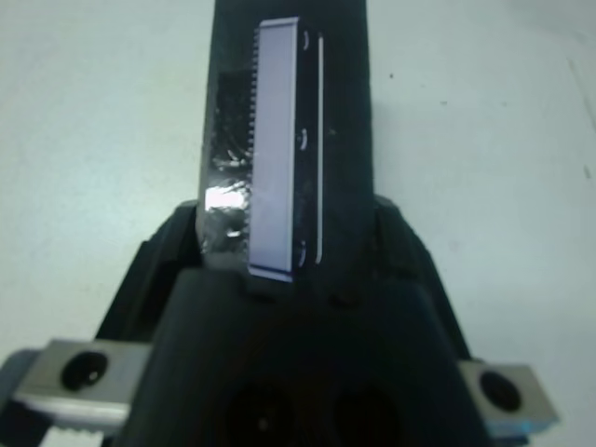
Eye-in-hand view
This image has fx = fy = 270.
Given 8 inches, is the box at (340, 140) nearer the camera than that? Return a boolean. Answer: true
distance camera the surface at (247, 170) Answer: 3.5 inches, roughly.
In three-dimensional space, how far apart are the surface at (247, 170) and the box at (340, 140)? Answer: Close to 1.3 inches.
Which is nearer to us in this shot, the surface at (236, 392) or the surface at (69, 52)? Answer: The surface at (236, 392) sits closer.
